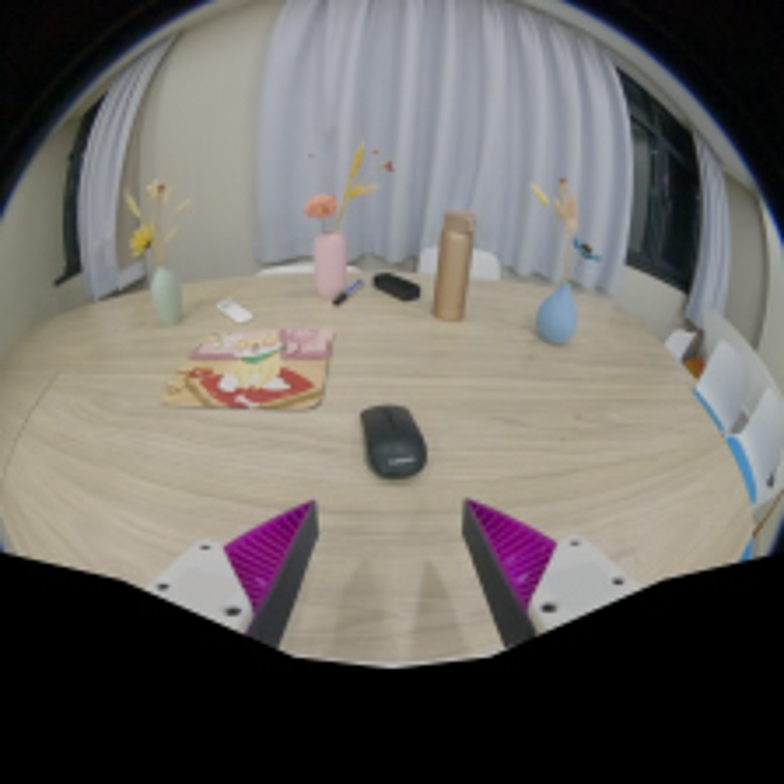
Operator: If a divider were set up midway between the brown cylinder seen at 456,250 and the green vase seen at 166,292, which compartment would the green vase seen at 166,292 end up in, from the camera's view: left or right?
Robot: left
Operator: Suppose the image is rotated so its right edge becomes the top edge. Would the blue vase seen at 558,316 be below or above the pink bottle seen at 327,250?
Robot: above
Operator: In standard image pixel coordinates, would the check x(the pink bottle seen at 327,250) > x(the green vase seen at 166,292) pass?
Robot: yes
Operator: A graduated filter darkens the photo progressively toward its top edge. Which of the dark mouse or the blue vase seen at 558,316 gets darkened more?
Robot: the blue vase
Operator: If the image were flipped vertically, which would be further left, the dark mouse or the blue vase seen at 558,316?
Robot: the dark mouse
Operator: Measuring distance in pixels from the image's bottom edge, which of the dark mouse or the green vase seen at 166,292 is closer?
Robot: the dark mouse
